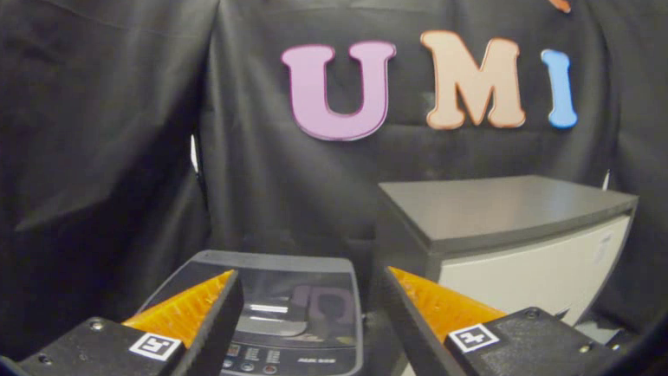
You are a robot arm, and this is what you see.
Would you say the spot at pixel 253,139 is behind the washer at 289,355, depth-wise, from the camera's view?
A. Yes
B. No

A.

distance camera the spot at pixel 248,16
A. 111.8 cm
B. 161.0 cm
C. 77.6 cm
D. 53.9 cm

D.

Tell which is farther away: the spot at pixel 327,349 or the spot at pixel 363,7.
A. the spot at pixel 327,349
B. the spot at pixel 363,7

B.

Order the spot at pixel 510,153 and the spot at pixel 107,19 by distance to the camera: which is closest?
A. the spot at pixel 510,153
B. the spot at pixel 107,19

B.

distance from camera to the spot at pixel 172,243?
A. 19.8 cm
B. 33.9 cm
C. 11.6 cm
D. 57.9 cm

D.

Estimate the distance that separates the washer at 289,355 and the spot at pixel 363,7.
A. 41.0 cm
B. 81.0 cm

B.

